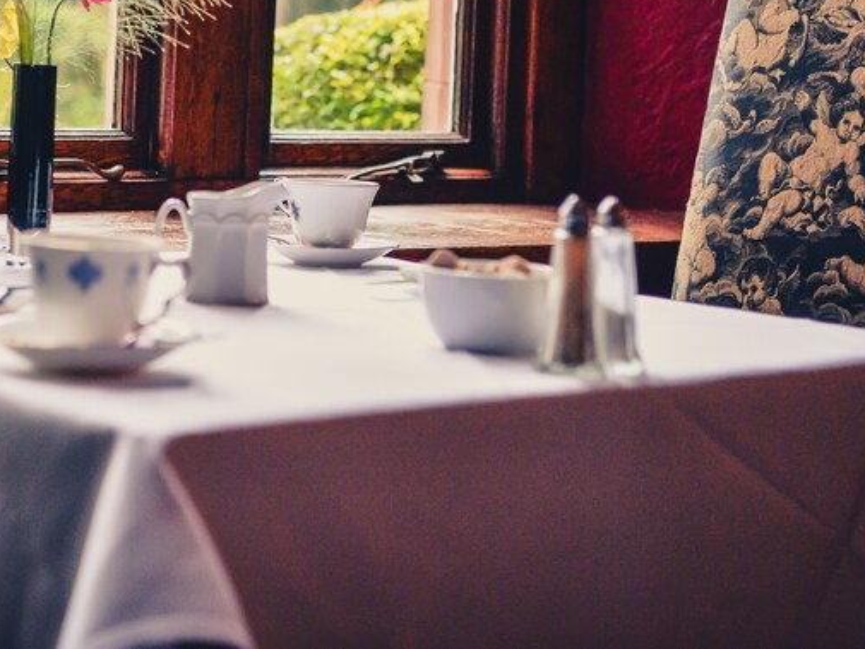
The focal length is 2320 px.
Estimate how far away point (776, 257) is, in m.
2.253
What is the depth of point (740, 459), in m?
1.561
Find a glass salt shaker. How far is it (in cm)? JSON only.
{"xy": [615, 290], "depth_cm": 153.9}
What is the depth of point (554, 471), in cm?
148.0
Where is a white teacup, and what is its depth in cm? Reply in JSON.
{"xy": [93, 285], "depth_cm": 149.4}
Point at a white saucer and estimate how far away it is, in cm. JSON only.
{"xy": [84, 357], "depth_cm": 146.1}
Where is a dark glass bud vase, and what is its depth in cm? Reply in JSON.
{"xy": [31, 149], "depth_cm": 200.5}
